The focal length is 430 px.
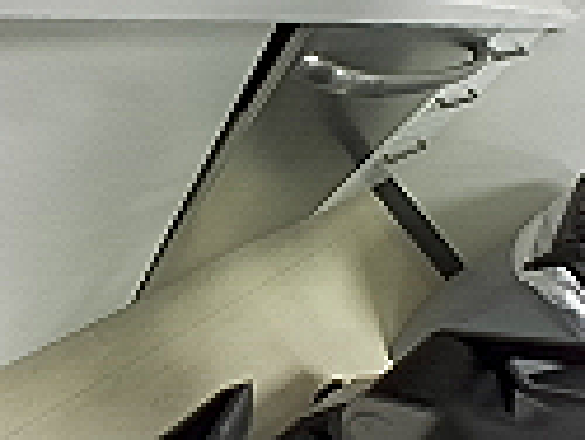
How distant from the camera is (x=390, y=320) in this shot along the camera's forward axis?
1.405m

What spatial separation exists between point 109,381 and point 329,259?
74.5 centimetres

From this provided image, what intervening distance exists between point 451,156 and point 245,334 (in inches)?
37.12

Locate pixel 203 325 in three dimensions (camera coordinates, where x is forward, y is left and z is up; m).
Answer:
(1.084, 0.224, -0.267)

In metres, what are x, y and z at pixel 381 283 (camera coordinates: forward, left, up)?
(1.478, -0.314, -0.223)

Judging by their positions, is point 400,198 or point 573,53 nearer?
point 573,53

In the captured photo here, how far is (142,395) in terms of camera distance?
3.074ft

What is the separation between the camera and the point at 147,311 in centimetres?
103.8

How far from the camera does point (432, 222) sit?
163.5 cm

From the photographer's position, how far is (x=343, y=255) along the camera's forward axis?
1.467 meters

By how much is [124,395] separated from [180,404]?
0.121 metres

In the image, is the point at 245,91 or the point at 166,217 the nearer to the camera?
the point at 245,91

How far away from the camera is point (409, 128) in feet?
3.745

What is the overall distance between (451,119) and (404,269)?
22.29 inches

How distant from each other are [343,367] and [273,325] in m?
0.242

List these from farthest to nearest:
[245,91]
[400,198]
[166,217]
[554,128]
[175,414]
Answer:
1. [400,198]
2. [554,128]
3. [175,414]
4. [166,217]
5. [245,91]

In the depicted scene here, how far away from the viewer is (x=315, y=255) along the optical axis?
4.605ft

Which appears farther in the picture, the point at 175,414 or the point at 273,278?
the point at 273,278

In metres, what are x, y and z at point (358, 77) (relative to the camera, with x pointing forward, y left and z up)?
(0.514, -0.080, 0.174)

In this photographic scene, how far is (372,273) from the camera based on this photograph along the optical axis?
1485mm

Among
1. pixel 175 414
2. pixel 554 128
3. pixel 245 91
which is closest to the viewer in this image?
pixel 245 91

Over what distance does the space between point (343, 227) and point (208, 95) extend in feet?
3.727

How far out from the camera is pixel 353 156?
40.56 inches
